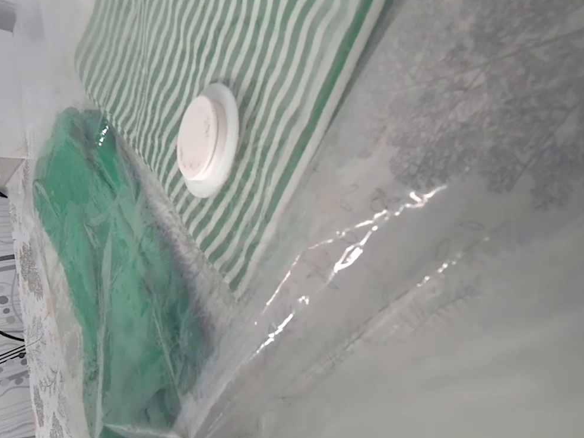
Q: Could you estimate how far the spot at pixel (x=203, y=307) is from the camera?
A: Depth: 24.5 cm.
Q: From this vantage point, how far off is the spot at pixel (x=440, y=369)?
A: Roughly 14.5 cm from the viewpoint.
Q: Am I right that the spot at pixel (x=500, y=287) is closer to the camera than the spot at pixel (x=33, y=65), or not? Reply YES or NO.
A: YES
